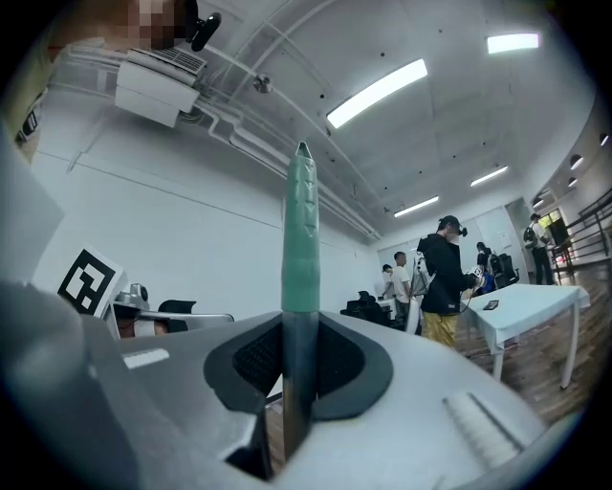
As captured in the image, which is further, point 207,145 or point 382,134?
point 382,134

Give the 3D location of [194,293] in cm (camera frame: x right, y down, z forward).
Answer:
(-92.2, 44.8, 104.4)

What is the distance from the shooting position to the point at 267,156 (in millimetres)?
1593

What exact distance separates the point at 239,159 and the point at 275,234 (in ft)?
4.110

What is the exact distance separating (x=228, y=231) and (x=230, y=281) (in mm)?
540

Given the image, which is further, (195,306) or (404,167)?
(404,167)

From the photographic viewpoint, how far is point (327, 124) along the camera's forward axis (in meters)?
1.881

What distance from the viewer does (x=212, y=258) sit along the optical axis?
1262mm

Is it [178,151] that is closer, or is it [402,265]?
[178,151]

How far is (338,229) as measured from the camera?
345.8 centimetres

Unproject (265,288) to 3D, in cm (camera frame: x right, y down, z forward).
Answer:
(-41.1, 53.5, 157.7)

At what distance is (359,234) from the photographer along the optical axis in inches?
173.92

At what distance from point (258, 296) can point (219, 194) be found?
1.234 meters

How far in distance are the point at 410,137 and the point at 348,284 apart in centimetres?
332.3

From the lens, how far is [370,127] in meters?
2.032

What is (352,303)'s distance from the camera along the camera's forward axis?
6.516 feet

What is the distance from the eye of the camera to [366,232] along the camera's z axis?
3.785 metres
